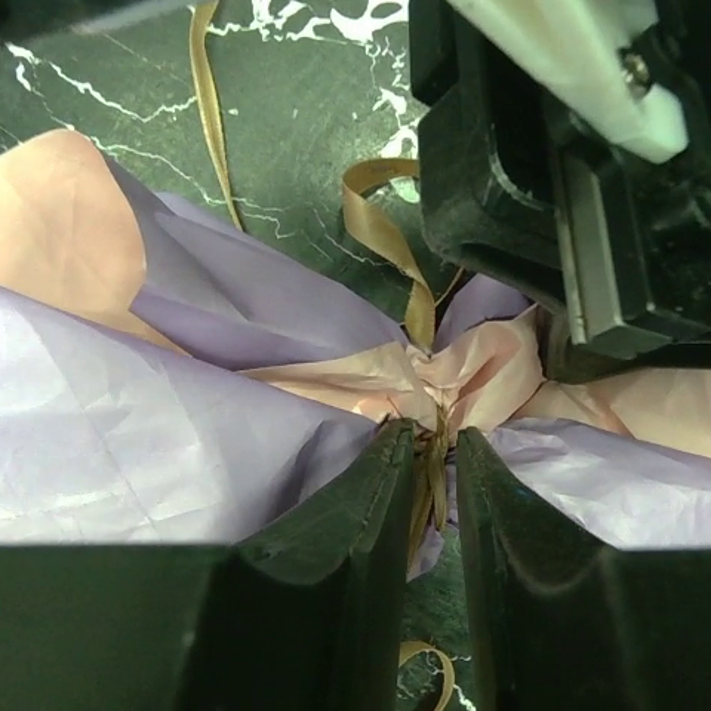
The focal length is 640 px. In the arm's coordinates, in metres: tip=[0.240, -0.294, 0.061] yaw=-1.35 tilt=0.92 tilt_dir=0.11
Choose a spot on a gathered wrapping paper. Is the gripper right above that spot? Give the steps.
Gathered wrapping paper: at (67, 421)
Where the gripper would land: (431, 437)
Gap right in the image ≈ -0.065 m
Gap up in the image ≈ 0.006 m
Image right, in the arm's axes = (cos(yaw), sin(yaw)) = (cos(-1.35), sin(-1.35)) = (0.219, -0.976)
Image up, in the arm's axes = (-sin(yaw), cos(yaw)) = (0.976, 0.219)
Move = gap right × image right + gap up × image up = -0.065 × (0.219, -0.976) + 0.006 × (0.976, 0.219) = (-0.008, 0.065) m
Goal = tip + move = (0.240, -0.294) + (-0.008, 0.065) = (0.232, -0.229) m
Distance to move = √((-0.008)² + 0.065²) = 0.065 m
Lined up (within 0.02 m)? 0.065 ≥ 0.02, so no
